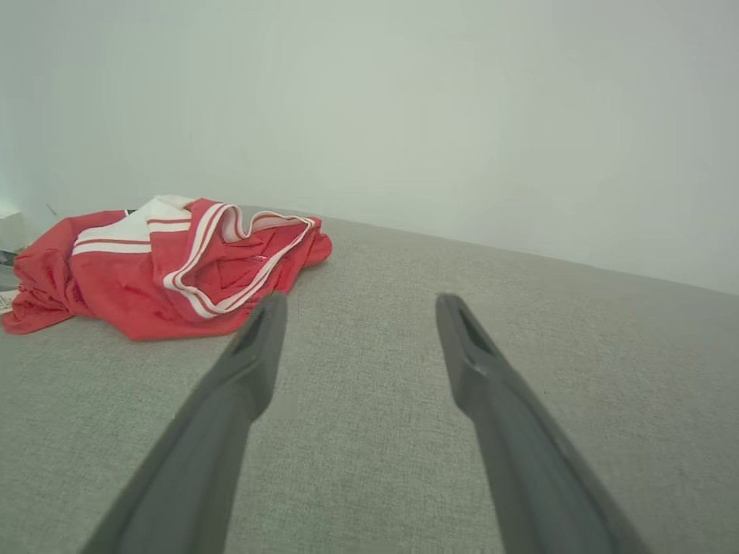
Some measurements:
Input: Estimate depth: point [14, 446]. Report lengths in centimeters. Return JSON.
Output: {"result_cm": 19.5}
Input: Estimate depth: point [686, 398]. Report lengths in centimeters. Return JSON.
Output: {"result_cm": 28.5}
Input: Judging by depth only, is point [384, 80] nearer to the viewer than point [330, 380]? Return JSON.
Output: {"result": false}
Input: In this photo, does point [96, 134] lie less than 50 centimeters from the point the shot was taken from? Return JSON.
Output: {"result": false}
Input: How far is point [246, 33] from where the picture was taken in centimeters? Return JSON.
Output: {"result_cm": 61.8}
Input: Point [161, 370] is how far from the camera in centimeters? Return JSON.
Output: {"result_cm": 24.8}
Input: What's the spatial distance between point [246, 33] and point [161, 370] in centimeters? Return JSON.
Output: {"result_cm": 60.0}
